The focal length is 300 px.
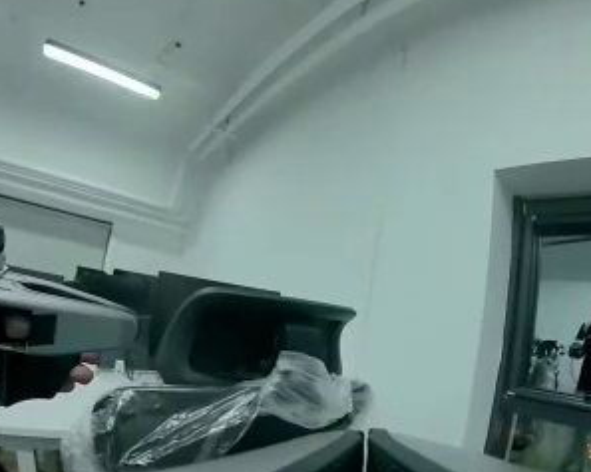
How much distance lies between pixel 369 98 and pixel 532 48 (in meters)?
0.987

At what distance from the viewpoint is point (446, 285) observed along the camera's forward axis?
99.0 centimetres

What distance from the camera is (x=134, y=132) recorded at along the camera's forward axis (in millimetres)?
3689

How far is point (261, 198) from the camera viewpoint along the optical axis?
2.650 m

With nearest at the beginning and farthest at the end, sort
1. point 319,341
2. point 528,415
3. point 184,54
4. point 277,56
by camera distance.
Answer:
1. point 319,341
2. point 528,415
3. point 277,56
4. point 184,54

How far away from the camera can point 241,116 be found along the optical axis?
2.873 meters

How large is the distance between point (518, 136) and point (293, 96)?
7.518ft

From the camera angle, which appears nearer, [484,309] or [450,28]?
[484,309]

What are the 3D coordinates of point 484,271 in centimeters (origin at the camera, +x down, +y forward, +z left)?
(10.7, 87.6, -63.5)

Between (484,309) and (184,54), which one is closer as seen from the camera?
(484,309)

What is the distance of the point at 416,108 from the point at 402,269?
33.28 inches

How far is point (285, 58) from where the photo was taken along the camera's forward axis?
2.037 m

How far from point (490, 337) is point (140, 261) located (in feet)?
13.522

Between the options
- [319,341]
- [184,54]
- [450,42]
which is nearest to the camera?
[319,341]

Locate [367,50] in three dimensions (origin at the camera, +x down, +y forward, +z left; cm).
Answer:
(-135.4, 201.4, -45.0)

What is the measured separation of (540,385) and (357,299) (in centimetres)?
90.5

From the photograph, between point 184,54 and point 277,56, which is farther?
point 184,54

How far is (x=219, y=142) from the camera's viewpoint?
3.440 metres

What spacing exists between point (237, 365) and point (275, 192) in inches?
81.55

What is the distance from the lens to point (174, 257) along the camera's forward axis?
4170 mm

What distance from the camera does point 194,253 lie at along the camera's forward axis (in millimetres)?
4022

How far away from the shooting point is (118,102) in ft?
11.683

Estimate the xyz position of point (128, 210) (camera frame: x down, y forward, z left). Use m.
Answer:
(-0.364, 3.789, 2.115)
